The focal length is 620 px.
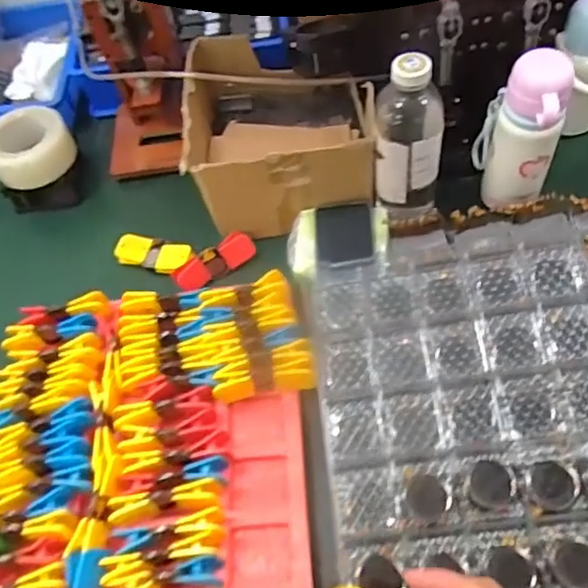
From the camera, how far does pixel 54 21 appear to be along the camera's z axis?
114.7cm

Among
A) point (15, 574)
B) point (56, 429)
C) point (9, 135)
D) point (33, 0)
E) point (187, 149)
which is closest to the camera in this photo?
point (15, 574)

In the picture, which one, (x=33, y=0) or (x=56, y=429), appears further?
(x=33, y=0)

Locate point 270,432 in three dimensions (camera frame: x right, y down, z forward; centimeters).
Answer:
(-2.6, 15.2, 67.8)

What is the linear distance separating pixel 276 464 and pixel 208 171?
354mm

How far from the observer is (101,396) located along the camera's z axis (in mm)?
681

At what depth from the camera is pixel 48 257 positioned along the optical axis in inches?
37.45

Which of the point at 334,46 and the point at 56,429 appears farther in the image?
the point at 334,46

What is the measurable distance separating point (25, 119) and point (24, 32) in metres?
0.362

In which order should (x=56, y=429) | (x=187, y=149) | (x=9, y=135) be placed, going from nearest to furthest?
1. (x=56, y=429)
2. (x=187, y=149)
3. (x=9, y=135)

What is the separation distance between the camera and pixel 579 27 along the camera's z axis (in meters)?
0.766

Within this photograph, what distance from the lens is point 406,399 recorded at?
0.636m

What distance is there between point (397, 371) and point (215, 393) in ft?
0.653

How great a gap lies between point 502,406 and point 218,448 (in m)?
0.293

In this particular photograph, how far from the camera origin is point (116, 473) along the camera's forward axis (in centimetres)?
63.2

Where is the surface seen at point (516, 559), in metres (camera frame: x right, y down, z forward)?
(0.207, 0.247, 0.573)

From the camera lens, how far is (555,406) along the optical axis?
0.613m

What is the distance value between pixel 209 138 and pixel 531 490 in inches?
23.29

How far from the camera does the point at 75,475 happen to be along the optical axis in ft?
2.096

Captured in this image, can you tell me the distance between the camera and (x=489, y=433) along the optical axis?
613 mm

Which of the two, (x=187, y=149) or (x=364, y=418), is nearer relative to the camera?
(x=364, y=418)

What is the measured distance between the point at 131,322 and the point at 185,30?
53.0 cm

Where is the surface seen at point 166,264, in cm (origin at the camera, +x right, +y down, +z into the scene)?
(-17.2, -4.0, 83.3)
